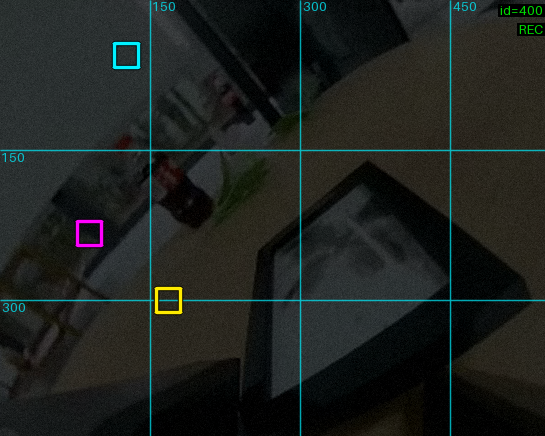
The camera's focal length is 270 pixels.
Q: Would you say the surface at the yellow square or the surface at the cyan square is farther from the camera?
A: Given the surface at the yellow square and the surface at the cyan square, the farther one from the lens is the surface at the cyan square.
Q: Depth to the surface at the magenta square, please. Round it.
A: The distance from the camera to the surface at the magenta square comes out to 1.32 meters.
